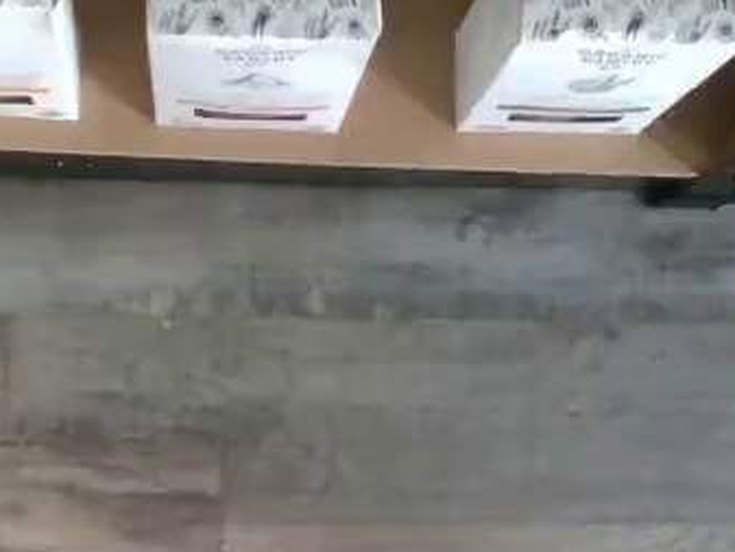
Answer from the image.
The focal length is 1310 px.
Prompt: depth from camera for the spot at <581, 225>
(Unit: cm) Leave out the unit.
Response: 96.3

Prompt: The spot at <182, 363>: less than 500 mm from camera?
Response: Nope

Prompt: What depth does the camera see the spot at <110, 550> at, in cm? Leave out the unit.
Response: 87.4

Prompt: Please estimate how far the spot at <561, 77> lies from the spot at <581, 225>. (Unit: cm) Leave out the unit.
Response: 21.1

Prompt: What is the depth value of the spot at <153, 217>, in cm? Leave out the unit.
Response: 92.1

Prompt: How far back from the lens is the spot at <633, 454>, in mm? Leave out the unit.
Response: 938

